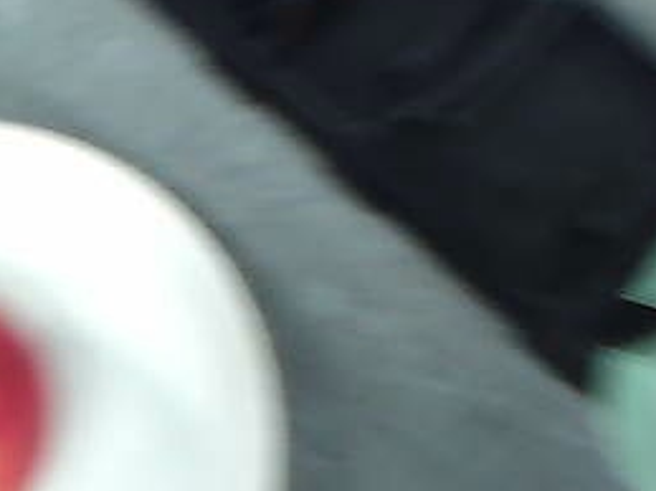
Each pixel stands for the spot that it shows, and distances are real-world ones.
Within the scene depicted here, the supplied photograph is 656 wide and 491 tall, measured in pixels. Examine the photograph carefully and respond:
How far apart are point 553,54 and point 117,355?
182 mm

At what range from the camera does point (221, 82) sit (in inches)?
15.22

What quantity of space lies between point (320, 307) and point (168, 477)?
0.230 ft

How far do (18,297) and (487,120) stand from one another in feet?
0.540

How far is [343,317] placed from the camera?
14.74 inches

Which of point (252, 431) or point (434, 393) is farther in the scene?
point (434, 393)

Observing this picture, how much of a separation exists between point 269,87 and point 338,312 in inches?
3.00

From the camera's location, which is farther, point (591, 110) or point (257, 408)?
point (591, 110)

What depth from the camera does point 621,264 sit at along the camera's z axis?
1.216 ft

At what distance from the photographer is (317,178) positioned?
38.5 centimetres

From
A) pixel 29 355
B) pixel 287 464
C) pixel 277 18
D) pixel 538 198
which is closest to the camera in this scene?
pixel 29 355

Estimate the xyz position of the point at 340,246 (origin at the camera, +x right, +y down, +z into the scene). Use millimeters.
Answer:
(4, 0, 380)

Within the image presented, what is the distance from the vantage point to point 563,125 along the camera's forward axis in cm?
39.6

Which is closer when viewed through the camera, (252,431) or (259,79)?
(252,431)

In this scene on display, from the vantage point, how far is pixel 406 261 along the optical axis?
38.2cm

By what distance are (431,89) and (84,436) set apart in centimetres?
15.4

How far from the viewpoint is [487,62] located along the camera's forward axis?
37.6 cm

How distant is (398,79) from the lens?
38.7 centimetres

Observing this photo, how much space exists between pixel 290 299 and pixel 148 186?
60mm

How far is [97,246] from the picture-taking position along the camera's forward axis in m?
0.356

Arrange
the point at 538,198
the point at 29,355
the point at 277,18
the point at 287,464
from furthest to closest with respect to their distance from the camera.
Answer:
the point at 538,198, the point at 287,464, the point at 277,18, the point at 29,355

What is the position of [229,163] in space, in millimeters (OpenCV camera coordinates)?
(-33, -27, 382)

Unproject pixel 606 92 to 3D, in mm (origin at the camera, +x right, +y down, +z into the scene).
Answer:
(99, -54, 402)
